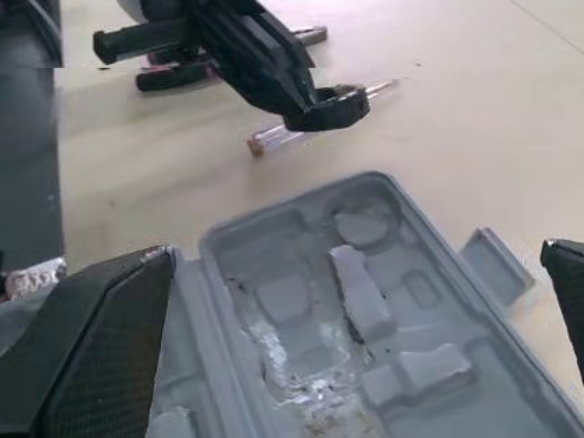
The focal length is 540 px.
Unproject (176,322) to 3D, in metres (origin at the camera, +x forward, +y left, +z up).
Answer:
(0.279, 0.058, -0.052)

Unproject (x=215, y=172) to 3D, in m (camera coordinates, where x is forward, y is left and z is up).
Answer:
(0.367, 0.051, 0.031)

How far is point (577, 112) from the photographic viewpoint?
14.32 inches

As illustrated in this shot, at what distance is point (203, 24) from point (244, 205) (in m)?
0.120

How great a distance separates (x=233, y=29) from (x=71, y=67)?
289 millimetres

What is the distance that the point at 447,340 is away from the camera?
253 mm

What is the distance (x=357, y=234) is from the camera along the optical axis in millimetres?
304

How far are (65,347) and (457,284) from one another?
0.766ft

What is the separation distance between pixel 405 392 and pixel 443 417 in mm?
19

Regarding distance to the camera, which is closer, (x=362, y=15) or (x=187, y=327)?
(x=187, y=327)

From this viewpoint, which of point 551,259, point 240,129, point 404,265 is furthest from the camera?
point 240,129

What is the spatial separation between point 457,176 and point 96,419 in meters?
0.302

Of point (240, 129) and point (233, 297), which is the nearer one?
point (233, 297)

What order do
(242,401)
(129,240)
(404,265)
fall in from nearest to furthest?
(242,401) → (404,265) → (129,240)

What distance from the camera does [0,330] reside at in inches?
11.10

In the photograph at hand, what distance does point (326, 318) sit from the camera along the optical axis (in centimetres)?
27.4

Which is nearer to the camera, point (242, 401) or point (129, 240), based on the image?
point (242, 401)

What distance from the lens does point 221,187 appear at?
0.357 metres

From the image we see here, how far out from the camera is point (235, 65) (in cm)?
25.7

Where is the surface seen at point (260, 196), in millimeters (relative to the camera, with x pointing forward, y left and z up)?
(348, 20, 15)

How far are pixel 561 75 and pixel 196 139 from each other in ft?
0.891

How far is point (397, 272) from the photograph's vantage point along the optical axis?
28.5 centimetres

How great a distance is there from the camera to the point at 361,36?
462 millimetres
